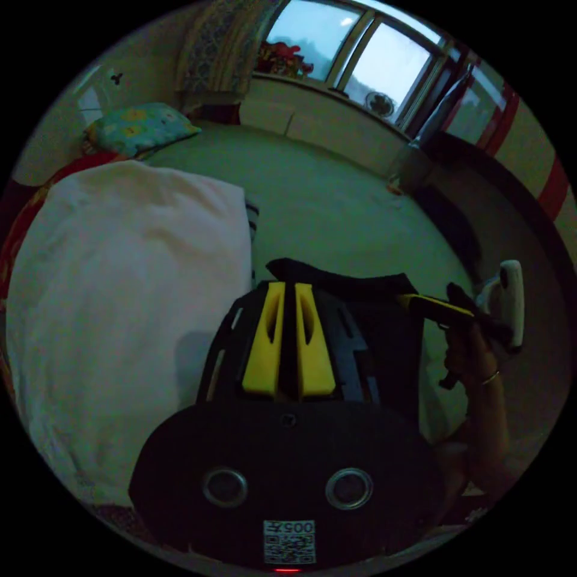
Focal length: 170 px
1. Depth estimate for point column 146, row 290, please. Give it in inches.
5.3
2. So how far away from us is point column 440, row 334 in this picture? Give it in inches.
16.8
3. Need depth of point column 434, row 224 from the camera. Give it in inches.
44.4
4. Which has the larger depth value, point column 409, row 193 or point column 181, row 212?
point column 409, row 193
5. Give me the range from the camera to point column 188, row 388. Give it in inches.
5.1
